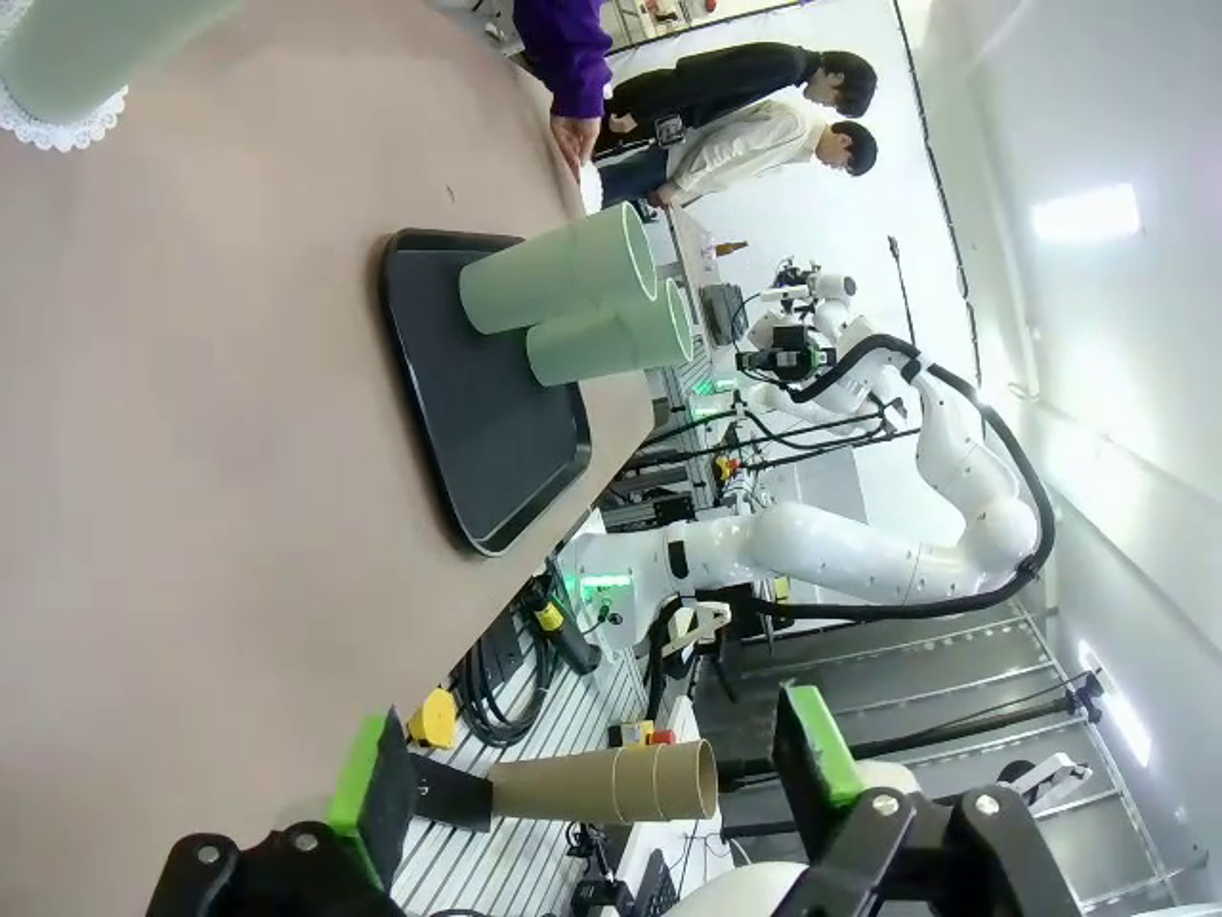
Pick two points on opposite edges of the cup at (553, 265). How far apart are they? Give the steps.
Real size: about 7.0 cm
Edge pixels: (546, 234), (565, 316)
Apparent size = sqrt((565 - 546)^2 + (316 - 234)^2) = 84 px
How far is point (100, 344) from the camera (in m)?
0.23
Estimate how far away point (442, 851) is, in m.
0.60
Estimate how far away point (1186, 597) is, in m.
2.33
